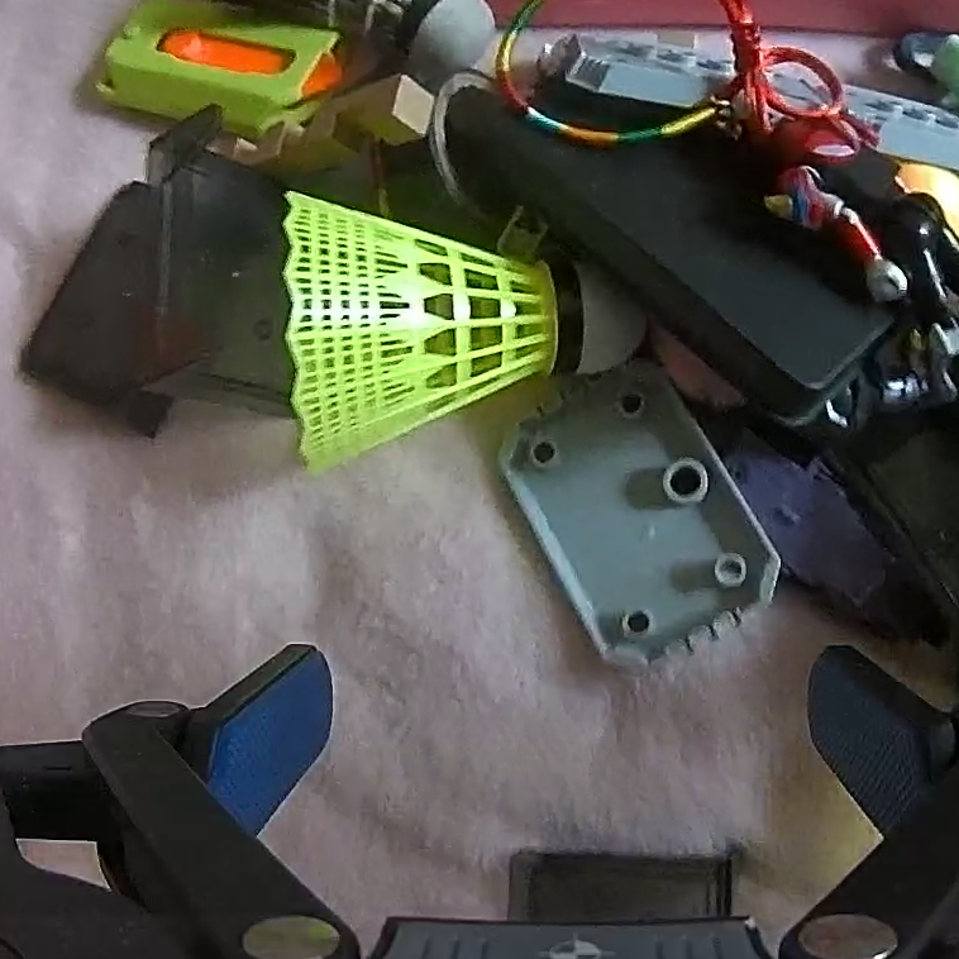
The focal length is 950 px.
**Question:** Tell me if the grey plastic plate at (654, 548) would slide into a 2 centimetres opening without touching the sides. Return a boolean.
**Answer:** False

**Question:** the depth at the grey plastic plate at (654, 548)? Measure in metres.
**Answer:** I'd say 0.216 metres.

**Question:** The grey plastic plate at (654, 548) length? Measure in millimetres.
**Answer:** Best guess, 65 millimetres.

